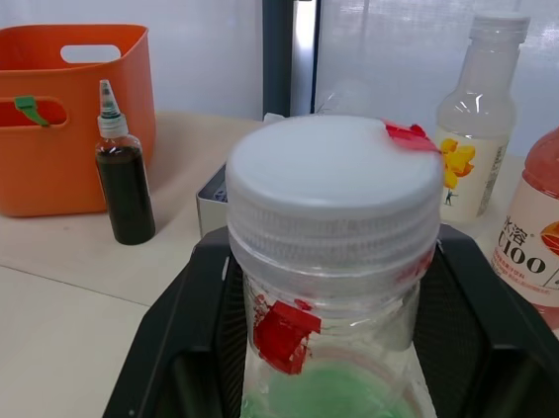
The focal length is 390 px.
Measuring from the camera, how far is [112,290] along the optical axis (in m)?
0.308

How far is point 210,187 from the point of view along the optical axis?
353 millimetres

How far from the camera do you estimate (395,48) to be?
2.176 ft

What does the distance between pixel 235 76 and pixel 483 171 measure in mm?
570

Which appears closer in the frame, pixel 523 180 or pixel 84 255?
pixel 523 180

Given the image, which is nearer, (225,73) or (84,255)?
(84,255)

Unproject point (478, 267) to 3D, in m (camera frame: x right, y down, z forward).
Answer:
(0.034, 0.010, 0.066)

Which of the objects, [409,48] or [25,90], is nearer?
[25,90]

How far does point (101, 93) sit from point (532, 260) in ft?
1.110

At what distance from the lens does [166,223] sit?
385mm

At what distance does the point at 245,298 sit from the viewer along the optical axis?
0.072 meters

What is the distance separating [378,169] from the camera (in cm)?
6.0

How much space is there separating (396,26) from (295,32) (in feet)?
0.577

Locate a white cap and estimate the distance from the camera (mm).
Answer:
[331, 180], 58 mm

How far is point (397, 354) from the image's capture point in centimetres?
7.5

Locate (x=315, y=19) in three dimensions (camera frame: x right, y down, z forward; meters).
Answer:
(0.062, -0.334, 0.674)

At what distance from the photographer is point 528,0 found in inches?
22.36

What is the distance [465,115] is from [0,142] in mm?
394
